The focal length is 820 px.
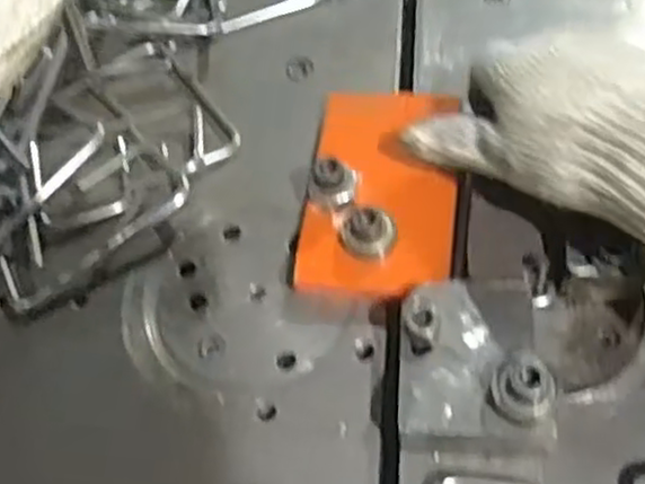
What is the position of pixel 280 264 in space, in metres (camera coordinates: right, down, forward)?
(-0.021, 0.011, 0.424)

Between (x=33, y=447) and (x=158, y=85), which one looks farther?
(x=158, y=85)

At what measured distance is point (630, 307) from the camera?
38.4 centimetres

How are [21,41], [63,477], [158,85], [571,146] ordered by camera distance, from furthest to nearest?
1. [158,85]
2. [63,477]
3. [571,146]
4. [21,41]

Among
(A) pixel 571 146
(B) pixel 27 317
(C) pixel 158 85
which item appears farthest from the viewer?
(C) pixel 158 85

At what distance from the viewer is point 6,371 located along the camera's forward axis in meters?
0.412

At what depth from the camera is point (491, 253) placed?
38.7 cm

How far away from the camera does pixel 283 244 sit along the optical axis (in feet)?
1.411

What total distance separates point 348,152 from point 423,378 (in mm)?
141

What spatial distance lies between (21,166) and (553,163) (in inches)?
11.08

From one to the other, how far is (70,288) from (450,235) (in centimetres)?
19.5

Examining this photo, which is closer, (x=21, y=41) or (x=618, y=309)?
(x=21, y=41)

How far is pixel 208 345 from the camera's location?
40.7cm

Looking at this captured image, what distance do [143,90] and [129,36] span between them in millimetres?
50

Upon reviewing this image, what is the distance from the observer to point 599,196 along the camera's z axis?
330 millimetres

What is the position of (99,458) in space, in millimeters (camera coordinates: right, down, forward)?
(-99, 96, 380)

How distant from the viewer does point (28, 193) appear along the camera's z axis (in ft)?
1.474

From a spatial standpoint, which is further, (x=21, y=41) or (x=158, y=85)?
(x=158, y=85)

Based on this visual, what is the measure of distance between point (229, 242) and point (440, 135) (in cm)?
12.4

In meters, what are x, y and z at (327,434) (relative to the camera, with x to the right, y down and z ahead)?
(0.003, 0.086, 0.374)

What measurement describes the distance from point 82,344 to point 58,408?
0.033m

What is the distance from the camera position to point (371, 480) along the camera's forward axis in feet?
1.179

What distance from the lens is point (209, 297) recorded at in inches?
16.53
